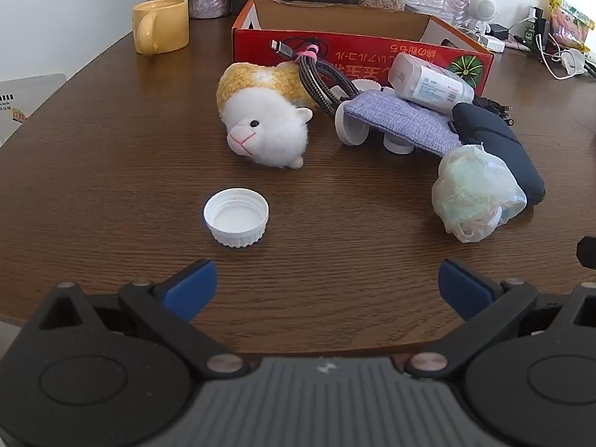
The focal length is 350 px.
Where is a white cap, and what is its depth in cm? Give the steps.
Location: (236, 218)
Edge pixels: (203, 217), (268, 217)
Size in the image = 268 - 203 = 65 px
True size ≈ 4.1 cm
Distance from the camera = focal length * true size / size in the image = 350 * 4.1 / 65 = 22.1 cm
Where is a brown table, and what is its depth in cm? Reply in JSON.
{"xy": [96, 153], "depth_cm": 27.0}
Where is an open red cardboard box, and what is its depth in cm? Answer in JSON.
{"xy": [353, 46], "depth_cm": 37.5}
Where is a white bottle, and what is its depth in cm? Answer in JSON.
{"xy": [428, 83], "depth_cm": 34.5}
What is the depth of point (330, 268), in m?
0.206
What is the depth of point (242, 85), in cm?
27.8
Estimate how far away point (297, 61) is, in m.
0.319
